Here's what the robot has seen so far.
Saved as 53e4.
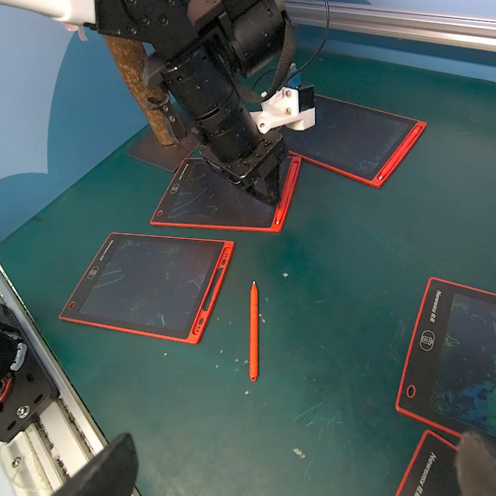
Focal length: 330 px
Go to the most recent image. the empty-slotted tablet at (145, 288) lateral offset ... Left by 205 mm.
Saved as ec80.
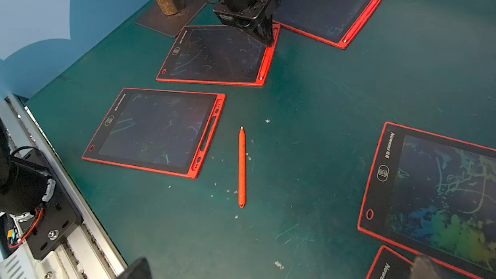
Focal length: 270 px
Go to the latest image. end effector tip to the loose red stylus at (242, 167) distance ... 294 mm.
